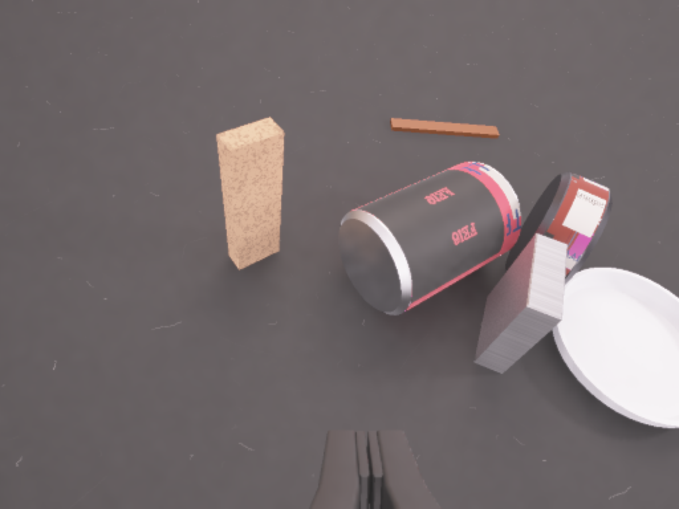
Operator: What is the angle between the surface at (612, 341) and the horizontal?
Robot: 0 degrees.
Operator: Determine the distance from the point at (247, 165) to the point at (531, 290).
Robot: 17.1 cm.
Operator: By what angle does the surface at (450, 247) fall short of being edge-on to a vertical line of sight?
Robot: 45 degrees.
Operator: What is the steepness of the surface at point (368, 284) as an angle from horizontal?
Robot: 90 degrees.
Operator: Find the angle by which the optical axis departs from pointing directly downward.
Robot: 37 degrees.
